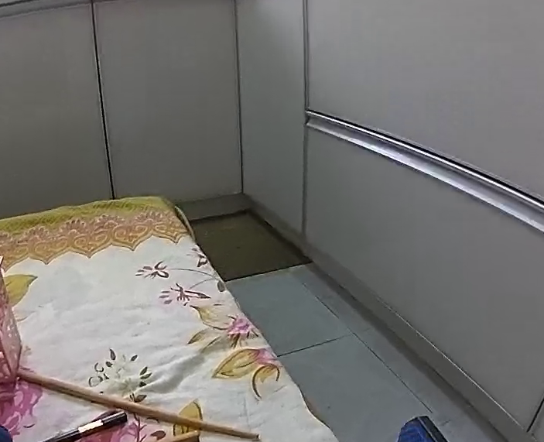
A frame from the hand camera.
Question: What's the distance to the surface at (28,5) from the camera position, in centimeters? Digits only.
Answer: 103.5

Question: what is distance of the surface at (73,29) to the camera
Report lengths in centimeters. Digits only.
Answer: 111.8

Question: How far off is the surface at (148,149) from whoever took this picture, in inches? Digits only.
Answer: 52.6

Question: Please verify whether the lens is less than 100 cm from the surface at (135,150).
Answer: No

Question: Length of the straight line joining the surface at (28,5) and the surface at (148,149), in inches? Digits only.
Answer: 21.5

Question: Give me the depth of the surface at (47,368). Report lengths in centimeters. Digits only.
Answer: 40.4

